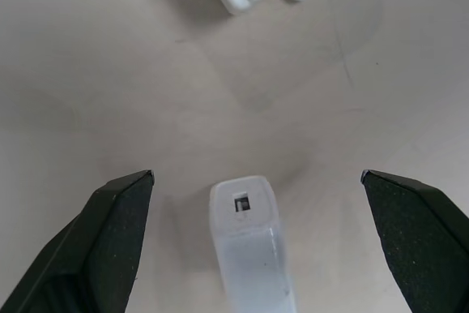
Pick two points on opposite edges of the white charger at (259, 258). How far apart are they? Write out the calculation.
True size: about 1.9 cm
Endpoints: (220, 266), (285, 253)
Size in the image = sqrt((285 - 220)^2 + (266 - 253)^2) = 66 px
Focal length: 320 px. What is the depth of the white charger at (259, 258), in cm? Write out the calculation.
Distance = focal length * true size / size in the image = 320 * 1.9 / 66 = 9.2 cm
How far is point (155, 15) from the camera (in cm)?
9.7
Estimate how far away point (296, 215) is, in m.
0.127
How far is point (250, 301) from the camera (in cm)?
9.2
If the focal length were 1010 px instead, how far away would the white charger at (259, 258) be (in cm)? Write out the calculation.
Distance = focal length * true size / size in the image = 1010 * 1.9 / 66 = 29.1 cm
